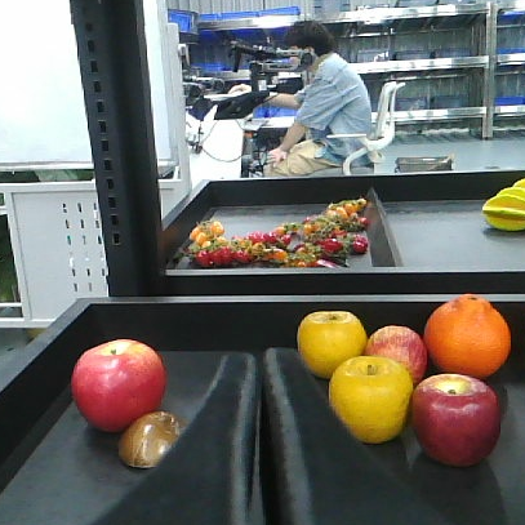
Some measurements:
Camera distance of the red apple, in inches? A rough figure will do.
Seen from the camera, the red apple lies at a depth of 22 inches.
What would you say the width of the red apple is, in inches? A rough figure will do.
In reality, the red apple is 3 inches wide.
